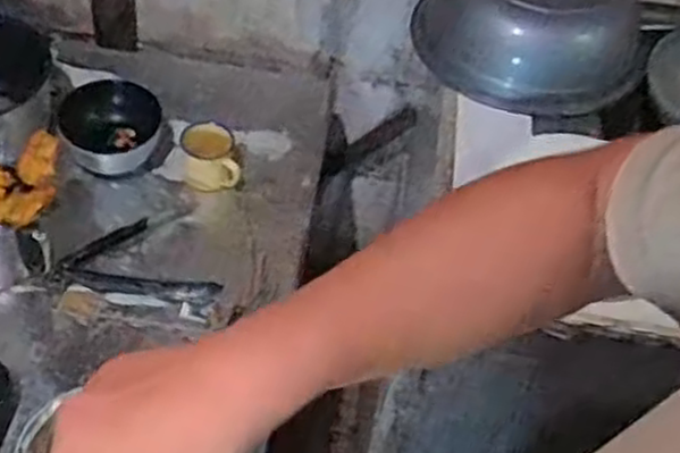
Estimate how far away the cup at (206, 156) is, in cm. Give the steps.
Opposite edges: (210, 122), (210, 192)
True size ≈ 10.1 cm
Apparent size = 192 − 122 = 70 px
Focal length ≈ 840 px
Distance from the camera = focal length × true size / apparent size = 840 × 10.1 / 70 = 121.2 cm
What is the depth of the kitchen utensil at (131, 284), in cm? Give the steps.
Opposite edges: (61, 276), (221, 292)
True size ≈ 20.9 cm
Apparent size = √((221 − 61)² + (292 − 276)²) = 161 px
Distance from the camera = focal length × true size / apparent size = 840 × 20.9 / 161 = 109.0 cm
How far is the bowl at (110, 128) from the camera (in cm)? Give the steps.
Opposite edges: (56, 128), (164, 128)
True size ≈ 15.6 cm
Apparent size = 164 − 56 = 108 px
Distance from the camera = focal length × true size / apparent size = 840 × 15.6 / 108 = 121.3 cm
